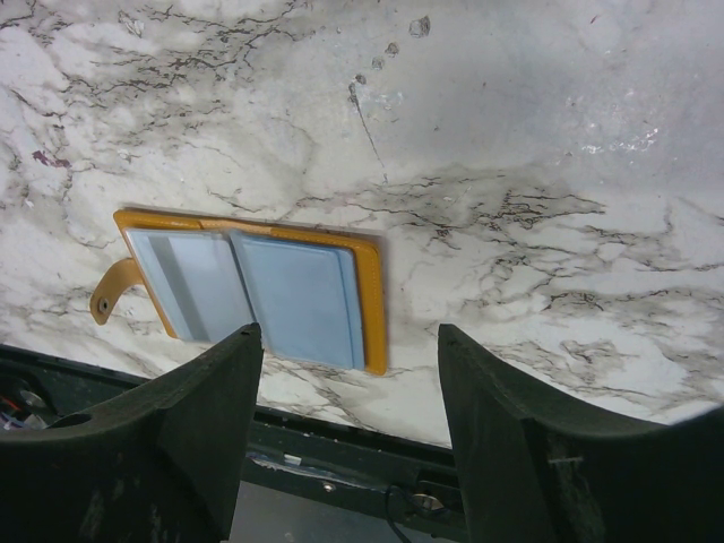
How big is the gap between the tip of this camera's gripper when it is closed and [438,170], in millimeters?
83

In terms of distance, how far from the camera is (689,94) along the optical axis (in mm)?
146

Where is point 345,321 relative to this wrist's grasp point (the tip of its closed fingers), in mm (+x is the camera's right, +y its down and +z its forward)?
(-5, 7, 102)

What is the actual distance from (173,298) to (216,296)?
0.030m

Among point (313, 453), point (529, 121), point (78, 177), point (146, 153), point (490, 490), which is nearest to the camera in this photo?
point (490, 490)

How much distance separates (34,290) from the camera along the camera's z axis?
0.347m

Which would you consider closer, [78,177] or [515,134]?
[515,134]

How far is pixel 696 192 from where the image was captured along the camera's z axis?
165 millimetres

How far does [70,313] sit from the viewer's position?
354 mm

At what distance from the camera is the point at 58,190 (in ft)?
0.866

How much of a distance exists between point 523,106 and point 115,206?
227mm

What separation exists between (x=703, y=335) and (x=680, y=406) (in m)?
0.055

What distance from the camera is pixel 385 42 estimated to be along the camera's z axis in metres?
0.162

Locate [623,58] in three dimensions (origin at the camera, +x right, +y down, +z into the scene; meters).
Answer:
(0.085, -0.071, 0.145)

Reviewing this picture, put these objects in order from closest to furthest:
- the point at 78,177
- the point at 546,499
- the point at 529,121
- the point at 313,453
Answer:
the point at 546,499 → the point at 529,121 → the point at 78,177 → the point at 313,453

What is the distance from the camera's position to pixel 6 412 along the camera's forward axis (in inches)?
20.70

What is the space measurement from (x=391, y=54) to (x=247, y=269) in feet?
0.457

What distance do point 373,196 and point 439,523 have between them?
0.328 m

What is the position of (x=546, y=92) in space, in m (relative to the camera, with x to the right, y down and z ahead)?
(0.065, -0.065, 0.157)

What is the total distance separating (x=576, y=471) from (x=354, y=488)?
394mm

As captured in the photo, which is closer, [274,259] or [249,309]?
[274,259]

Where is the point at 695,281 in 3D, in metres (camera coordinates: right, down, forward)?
(0.141, 0.003, 0.187)

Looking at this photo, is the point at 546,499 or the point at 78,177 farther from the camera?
the point at 78,177

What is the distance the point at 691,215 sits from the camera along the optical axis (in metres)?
0.170

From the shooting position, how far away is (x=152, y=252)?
0.838 feet

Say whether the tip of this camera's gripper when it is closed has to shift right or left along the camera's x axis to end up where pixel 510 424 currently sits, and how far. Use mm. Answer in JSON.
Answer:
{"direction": "right", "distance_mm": 30}

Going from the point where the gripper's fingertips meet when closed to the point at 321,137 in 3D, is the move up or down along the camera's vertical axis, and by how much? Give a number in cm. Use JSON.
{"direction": "up", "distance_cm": 7.9}
